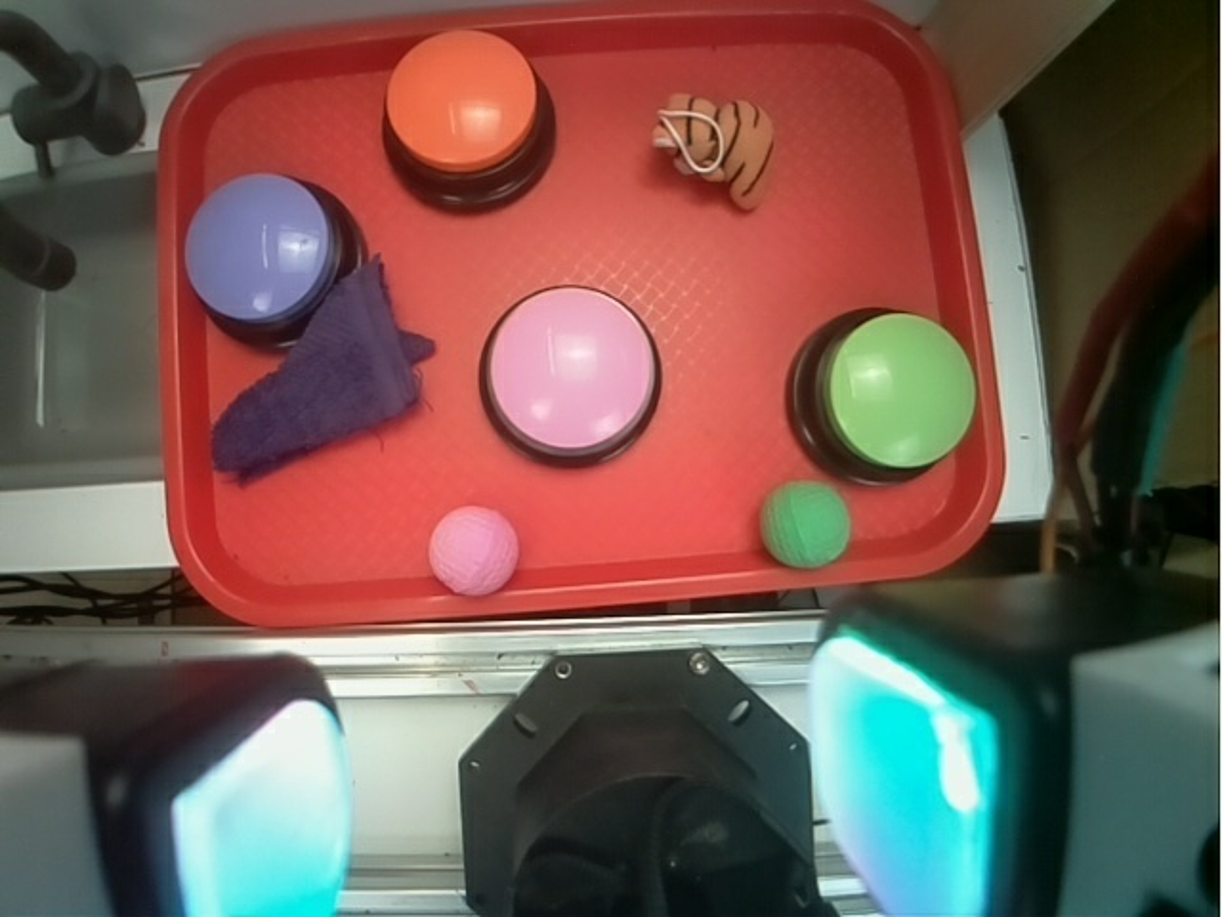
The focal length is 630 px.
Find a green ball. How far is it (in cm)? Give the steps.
Location: (804, 524)
Opposite edges: (760, 525), (850, 525)
Apparent size = 850 - 760 = 90 px
True size ≈ 4.0 cm
Distance = focal length × true size / apparent size = 630 × 4.0 / 90 = 28.0 cm
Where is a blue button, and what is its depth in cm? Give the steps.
Location: (270, 255)
Opposite edges: (251, 329), (275, 174)
Apparent size = √((275 - 251)² + (329 - 174)²) = 157 px
True size ≈ 7.5 cm
Distance = focal length × true size / apparent size = 630 × 7.5 / 157 = 30.1 cm
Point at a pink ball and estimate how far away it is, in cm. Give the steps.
Location: (474, 553)
Opposite edges: (428, 552), (518, 552)
Apparent size = 518 - 428 = 90 px
True size ≈ 4.1 cm
Distance = focal length × true size / apparent size = 630 × 4.1 / 90 = 28.7 cm
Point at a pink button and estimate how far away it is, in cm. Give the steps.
Location: (568, 369)
Opposite edges: (570, 287), (570, 463)
Apparent size = 463 - 287 = 176 px
True size ≈ 8.0 cm
Distance = focal length × true size / apparent size = 630 × 8.0 / 176 = 28.6 cm
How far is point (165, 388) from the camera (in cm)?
30.2
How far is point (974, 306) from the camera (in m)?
0.31
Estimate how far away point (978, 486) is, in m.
0.30
